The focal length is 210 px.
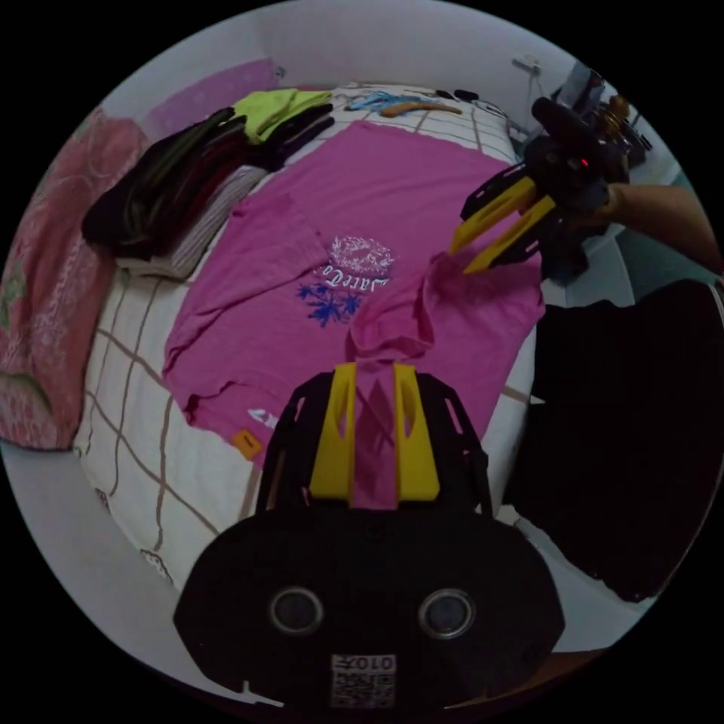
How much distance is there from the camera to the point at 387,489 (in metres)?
0.23

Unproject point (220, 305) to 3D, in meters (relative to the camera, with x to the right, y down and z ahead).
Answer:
(-0.219, -0.097, 0.268)

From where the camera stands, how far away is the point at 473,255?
0.28 m

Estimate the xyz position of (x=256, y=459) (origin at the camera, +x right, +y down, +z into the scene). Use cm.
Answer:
(-13.9, 11.5, 23.4)

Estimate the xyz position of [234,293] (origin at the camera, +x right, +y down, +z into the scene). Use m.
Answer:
(-0.198, -0.114, 0.273)

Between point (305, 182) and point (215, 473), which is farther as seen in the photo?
point (305, 182)

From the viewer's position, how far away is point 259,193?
0.31m

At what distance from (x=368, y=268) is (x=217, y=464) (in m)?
0.35

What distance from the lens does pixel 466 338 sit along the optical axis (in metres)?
0.26

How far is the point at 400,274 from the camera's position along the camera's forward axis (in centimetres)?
27.6

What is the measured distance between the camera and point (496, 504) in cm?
23.5

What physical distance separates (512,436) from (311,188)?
54.9cm

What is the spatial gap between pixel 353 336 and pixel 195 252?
0.36 m

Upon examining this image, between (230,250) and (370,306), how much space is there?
0.28 meters

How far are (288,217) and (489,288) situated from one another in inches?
13.76

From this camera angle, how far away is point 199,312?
10.28 inches

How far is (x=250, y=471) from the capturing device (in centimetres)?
23.9

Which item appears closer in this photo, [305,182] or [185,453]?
[185,453]

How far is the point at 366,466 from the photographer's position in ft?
0.78

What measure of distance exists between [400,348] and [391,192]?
30.7cm
